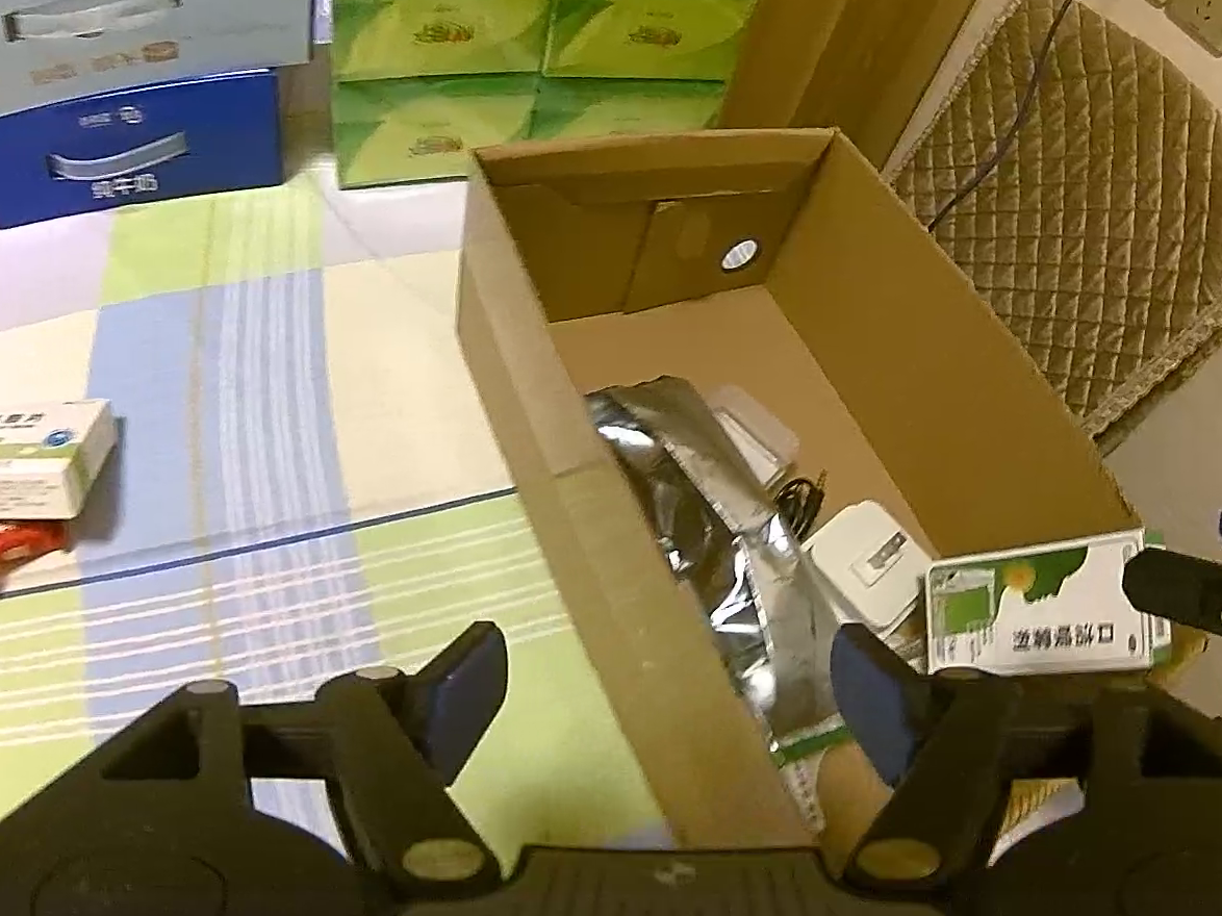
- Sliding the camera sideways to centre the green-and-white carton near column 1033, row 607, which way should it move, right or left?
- right
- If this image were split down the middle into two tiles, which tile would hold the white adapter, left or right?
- right
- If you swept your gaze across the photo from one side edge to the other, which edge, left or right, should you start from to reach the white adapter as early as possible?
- right
